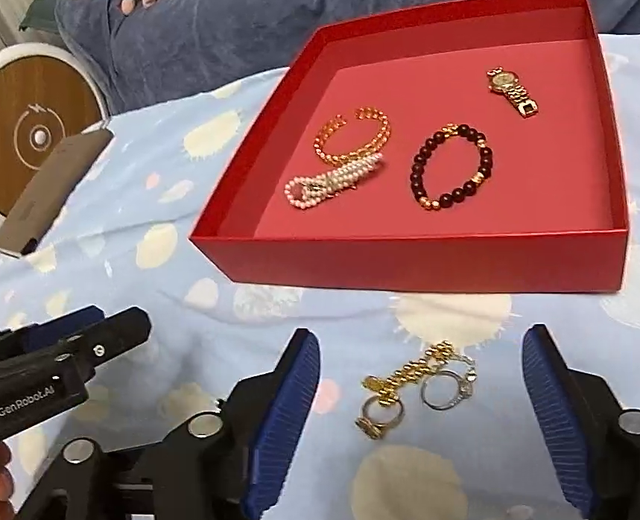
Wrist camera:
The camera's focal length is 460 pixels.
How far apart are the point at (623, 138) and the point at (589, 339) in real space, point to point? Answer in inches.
Approximately 5.4 inches
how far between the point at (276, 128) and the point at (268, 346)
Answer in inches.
Approximately 6.7 inches
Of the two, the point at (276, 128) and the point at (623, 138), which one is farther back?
The point at (276, 128)
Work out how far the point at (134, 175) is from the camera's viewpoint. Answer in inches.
Approximately 18.2 inches
